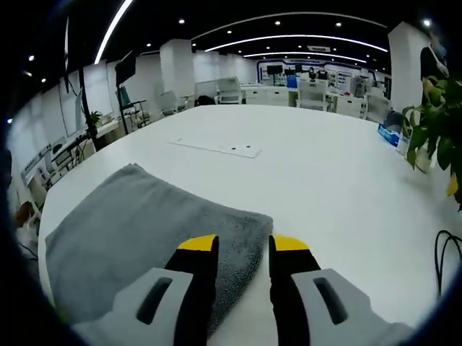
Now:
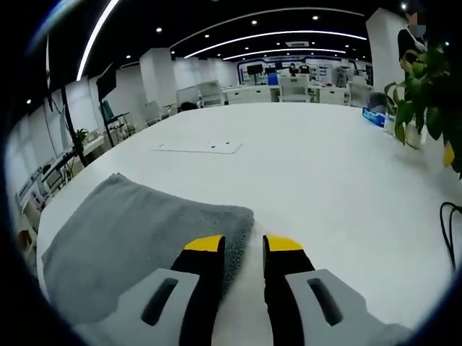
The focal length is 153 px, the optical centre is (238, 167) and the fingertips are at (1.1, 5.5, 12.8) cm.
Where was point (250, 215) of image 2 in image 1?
[270, 222]
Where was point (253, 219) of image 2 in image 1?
[272, 226]
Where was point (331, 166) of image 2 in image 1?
[345, 182]
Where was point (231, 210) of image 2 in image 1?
[252, 216]
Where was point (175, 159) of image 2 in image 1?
[194, 156]
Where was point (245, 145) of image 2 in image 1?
[265, 150]
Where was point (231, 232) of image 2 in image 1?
[252, 237]
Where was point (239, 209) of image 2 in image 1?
[260, 216]
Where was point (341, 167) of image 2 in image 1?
[354, 184]
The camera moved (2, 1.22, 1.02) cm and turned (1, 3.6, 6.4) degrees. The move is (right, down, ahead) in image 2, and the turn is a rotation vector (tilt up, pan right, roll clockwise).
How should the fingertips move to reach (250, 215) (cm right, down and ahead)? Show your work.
Match in image 1: (270, 222)
Lens distortion: too large to triangulate
Depth ≈ 15.3 cm
Right of the camera = (x - centre x) * depth / focal length = (250 - 238) * 15.3 / 153 = 1.2 cm
Down from the camera = (y - centre y) * depth / focal length = (215 - 167) * 15.3 / 153 = 4.8 cm
Offset = (right, down, depth) - fingertips = (1.2, 4.8, 15.3) - (1.1, 5.5, 12.8) = (0.1, -0.7, 2.5) cm
Between the fingers? no
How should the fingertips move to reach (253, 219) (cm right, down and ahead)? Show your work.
Match in image 1: (272, 226)
Lens distortion: too large to triangulate
Depth ≈ 15.2 cm
Right of the camera ≈ 1.5 cm
Down from the camera ≈ 5.4 cm
Offset = (right, down, depth) - fingertips = (1.5, 5.4, 15.2) - (1.1, 5.5, 12.8) = (0.4, -0.1, 2.4) cm
Between the fingers? no
